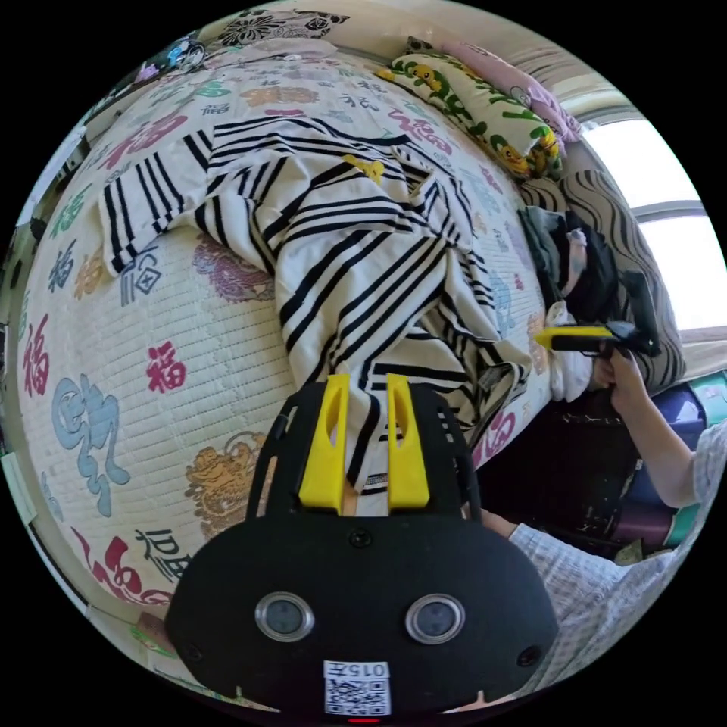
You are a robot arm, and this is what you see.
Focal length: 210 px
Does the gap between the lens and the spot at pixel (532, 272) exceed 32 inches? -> Nope
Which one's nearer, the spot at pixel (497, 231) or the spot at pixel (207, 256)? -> The nearer one is the spot at pixel (207, 256).
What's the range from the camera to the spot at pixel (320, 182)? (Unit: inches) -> Close to 6.8 inches.
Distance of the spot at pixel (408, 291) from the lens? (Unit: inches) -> Maybe 8.4 inches.
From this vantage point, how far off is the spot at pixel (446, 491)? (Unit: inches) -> It's 2.4 inches away.
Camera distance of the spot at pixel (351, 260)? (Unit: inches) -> Its depth is about 7.4 inches.
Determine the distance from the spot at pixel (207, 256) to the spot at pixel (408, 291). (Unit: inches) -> Roughly 8.2 inches in a straight line.
